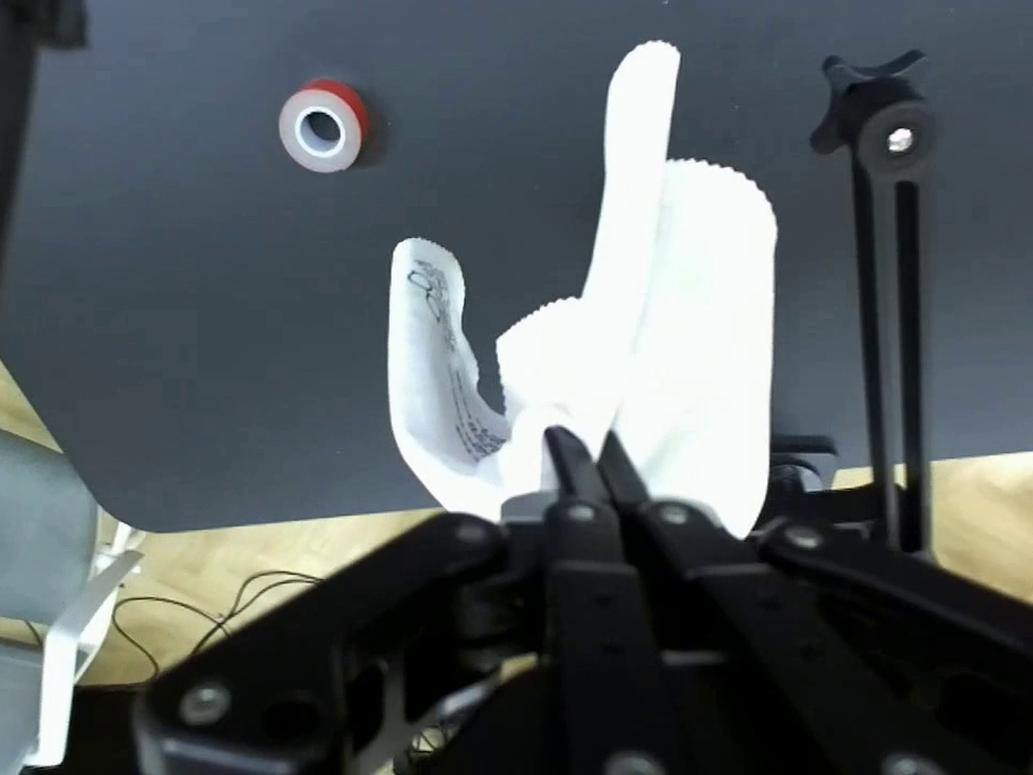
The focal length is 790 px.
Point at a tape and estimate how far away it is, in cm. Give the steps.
Location: (299, 120)
Edges: (293, 95), (357, 159)
Apparent span = √((357 - 293)² + (159 - 95)²) = 91 px
Physical span ≈ 5.3 cm
Distance from the camera = focal length · physical span / apparent span = 790 · 5.3 / 91 = 46.0 cm
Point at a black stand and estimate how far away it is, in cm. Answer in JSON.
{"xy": [908, 312], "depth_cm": 31.3}
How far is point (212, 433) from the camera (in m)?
0.700
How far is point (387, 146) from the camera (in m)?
0.520
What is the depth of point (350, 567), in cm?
11.1
